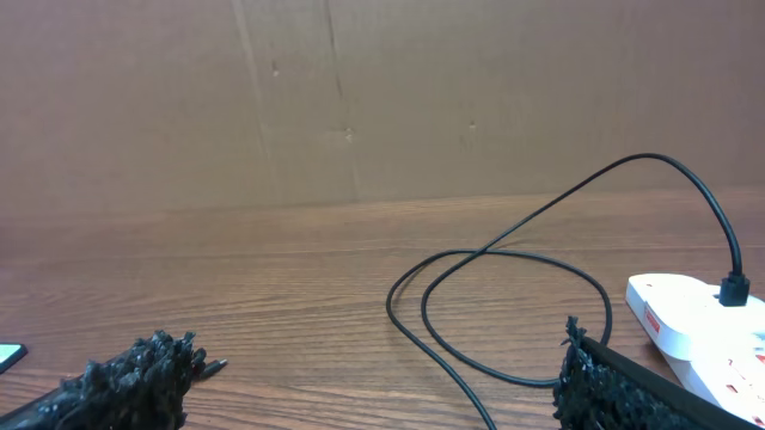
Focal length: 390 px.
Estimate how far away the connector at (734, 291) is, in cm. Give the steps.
Actual size ≈ 2.2 cm
Edge pixels: (732, 306), (737, 275)
Apparent size = sqrt((737 - 732)^2 + (306 - 275)^2) = 31 px
Distance from the camera = focal length * actual size / apparent size = 390 * 2.2 / 31 = 27.7 cm
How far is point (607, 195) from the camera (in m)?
0.566
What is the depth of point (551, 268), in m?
0.426
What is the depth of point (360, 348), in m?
0.354
